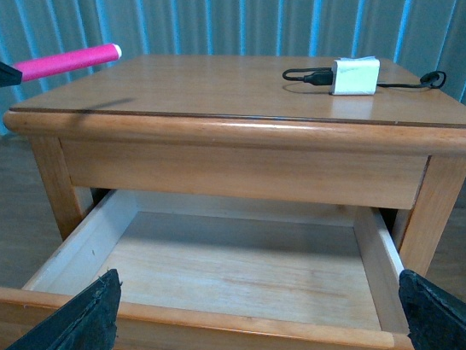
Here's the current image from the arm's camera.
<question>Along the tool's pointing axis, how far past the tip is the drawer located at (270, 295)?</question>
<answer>Around 204mm to go.</answer>
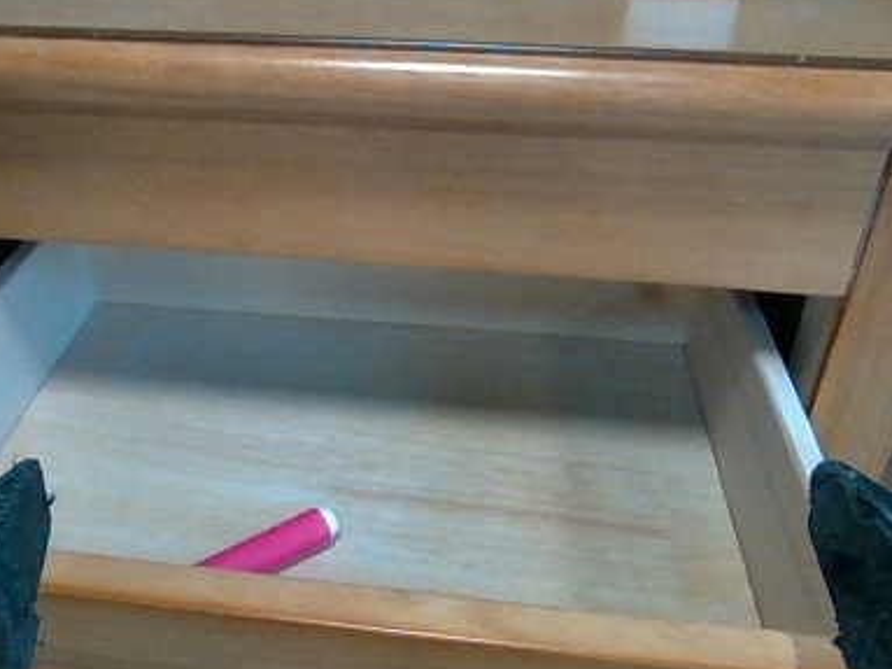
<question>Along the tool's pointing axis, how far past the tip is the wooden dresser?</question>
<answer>Around 228mm to go.</answer>
